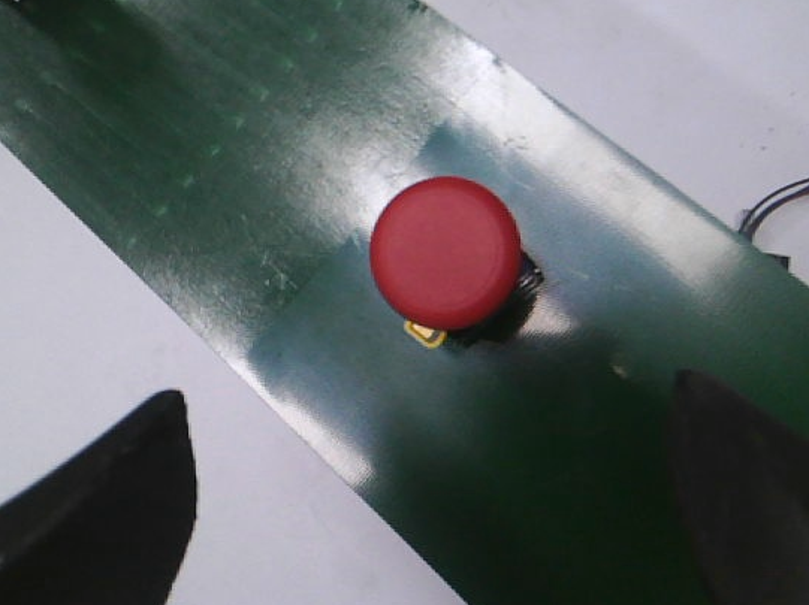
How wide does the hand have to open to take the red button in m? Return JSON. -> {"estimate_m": 0.034}
